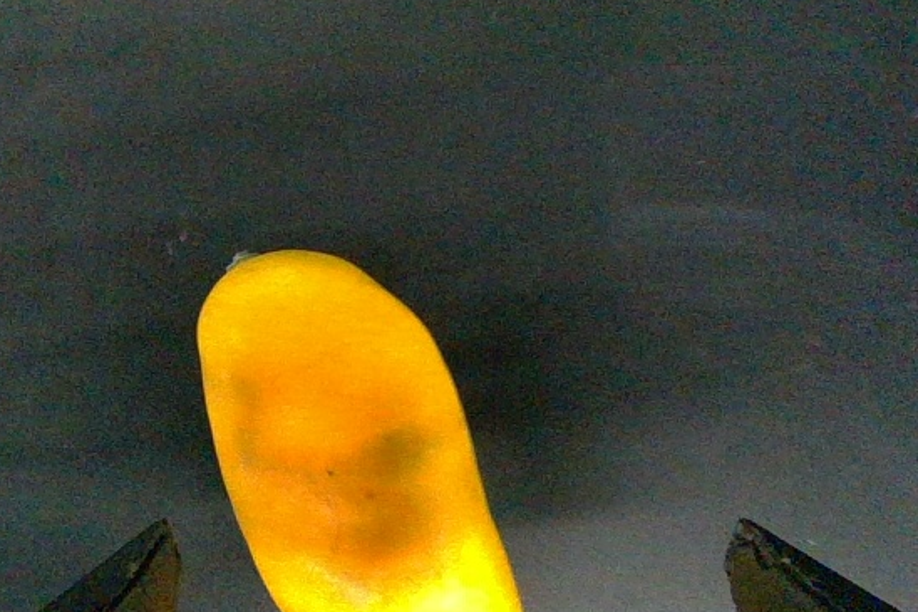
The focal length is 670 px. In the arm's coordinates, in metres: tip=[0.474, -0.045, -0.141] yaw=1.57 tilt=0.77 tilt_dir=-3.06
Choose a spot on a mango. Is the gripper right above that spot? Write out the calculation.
Mango: pixel (349, 461)
Going straight down, the gripper lands at: (434, 541)
Offset right in the picture ≈ -0.018 m
Offset up in the picture ≈ 0.017 m
Picture right, in the arm's axes = (cos(yaw), sin(yaw)) = (cos(1.57), sin(1.57)) = (0.001, 1.000)
Picture up, in the arm's axes = (-sin(yaw), cos(yaw)) = (-1.000, 0.001)
Move = offset right · picture right + offset up · picture up = -0.018 · (0.001, 1.000) + 0.017 · (-1.000, 0.001) = (-0.017, -0.018) m
New position = tip + move = (0.474, -0.045) + (-0.017, -0.018) = (0.457, -0.063) m
Distance to move = √((-0.017)² + (-0.018)²) = 0.025 m
Lined up (within 0.02 m)? 0.025 ≥ 0.02, so no
